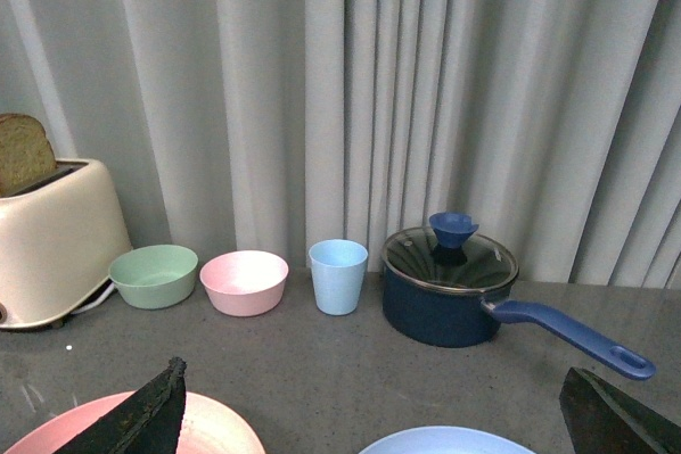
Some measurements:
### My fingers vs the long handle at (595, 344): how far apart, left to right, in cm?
23.7 centimetres to the right

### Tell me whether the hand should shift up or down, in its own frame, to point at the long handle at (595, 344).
down

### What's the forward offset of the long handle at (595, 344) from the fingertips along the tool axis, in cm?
25.9 centimetres

